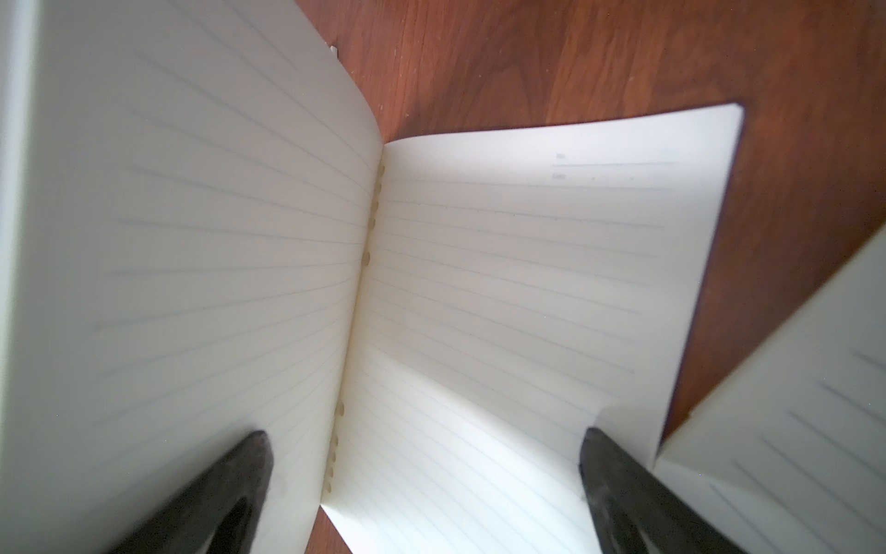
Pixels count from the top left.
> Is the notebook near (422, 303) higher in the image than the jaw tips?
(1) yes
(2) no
1
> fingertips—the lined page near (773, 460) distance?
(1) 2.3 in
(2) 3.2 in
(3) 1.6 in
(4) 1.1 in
2
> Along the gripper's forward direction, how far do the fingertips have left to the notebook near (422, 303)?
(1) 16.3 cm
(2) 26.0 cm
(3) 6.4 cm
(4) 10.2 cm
3
